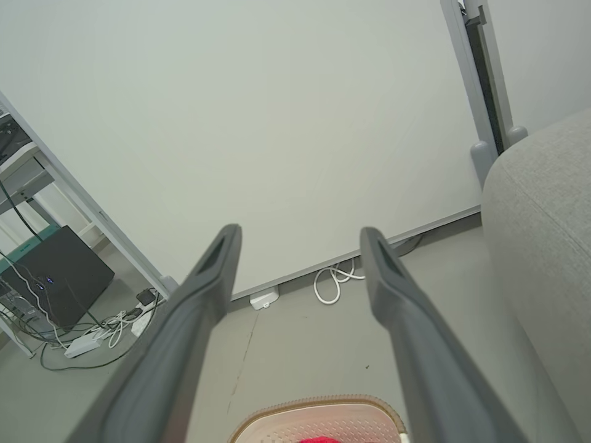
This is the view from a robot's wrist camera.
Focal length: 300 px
Operator: How much further from the lens than point 528,246 is the black computer case located at 60,277?
Robot: Around 143.0 centimeters
Operator: How much further from the lens than point 318,385 is point 322,216?
Robot: Around 14.3 centimeters
Operator: How much further from the lens than point 578,342 is point 82,261?
Robot: Around 173.0 centimeters
Operator: dist the black computer case located at 60,277 to point 322,216?
Robot: Around 174.9 centimeters
Operator: Checking: how far is point 279,165 from my camera right now?
Robot: Around 73.9 centimeters
Operator: Give me the depth of point 197,148.
Robot: Around 73.8 centimeters
